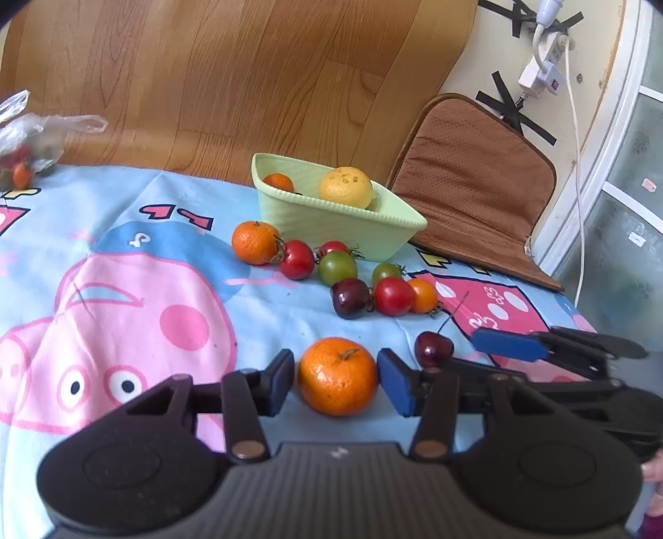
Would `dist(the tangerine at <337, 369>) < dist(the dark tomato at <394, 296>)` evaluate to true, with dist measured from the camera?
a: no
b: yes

b

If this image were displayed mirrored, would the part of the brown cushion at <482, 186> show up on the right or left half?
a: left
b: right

a

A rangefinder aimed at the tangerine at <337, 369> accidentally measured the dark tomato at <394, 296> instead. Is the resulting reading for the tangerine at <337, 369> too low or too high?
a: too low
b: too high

b

